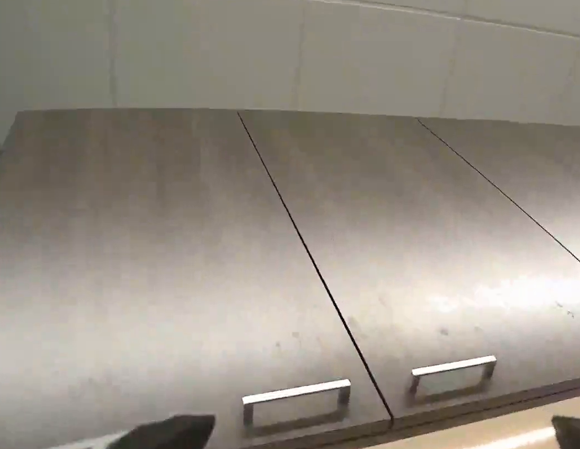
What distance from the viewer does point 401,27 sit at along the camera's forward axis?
1.987m

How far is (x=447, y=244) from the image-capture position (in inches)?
33.40

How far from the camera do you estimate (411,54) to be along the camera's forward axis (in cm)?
204.9

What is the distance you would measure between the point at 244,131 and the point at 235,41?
795 mm

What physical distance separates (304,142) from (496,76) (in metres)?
1.429

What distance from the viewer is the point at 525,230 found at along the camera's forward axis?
0.917 metres

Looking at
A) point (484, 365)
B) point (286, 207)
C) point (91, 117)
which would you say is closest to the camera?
point (484, 365)

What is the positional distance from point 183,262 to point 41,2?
1280 mm

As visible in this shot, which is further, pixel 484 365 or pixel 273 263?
pixel 273 263

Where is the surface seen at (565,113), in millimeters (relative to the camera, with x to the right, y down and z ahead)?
(1313, -561, 2441)

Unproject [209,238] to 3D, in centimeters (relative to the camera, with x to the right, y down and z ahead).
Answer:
(-11.9, 1.8, 79.7)

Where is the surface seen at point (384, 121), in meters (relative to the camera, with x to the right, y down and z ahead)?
(0.231, -0.263, 1.345)

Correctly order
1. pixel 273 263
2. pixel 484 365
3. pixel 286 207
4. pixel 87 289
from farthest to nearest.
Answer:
pixel 286 207 > pixel 273 263 > pixel 87 289 > pixel 484 365

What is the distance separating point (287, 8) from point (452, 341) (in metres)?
1.497

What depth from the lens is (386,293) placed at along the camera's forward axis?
0.715m

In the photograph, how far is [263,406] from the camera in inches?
20.68

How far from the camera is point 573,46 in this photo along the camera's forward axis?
224.9 centimetres

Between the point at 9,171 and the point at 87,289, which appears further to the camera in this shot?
the point at 9,171

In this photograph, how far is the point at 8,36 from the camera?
5.402 ft

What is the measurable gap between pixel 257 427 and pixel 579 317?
49.1cm

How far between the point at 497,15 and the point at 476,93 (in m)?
0.324

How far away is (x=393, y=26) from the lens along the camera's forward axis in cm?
197.3

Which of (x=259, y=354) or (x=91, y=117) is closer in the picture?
(x=259, y=354)
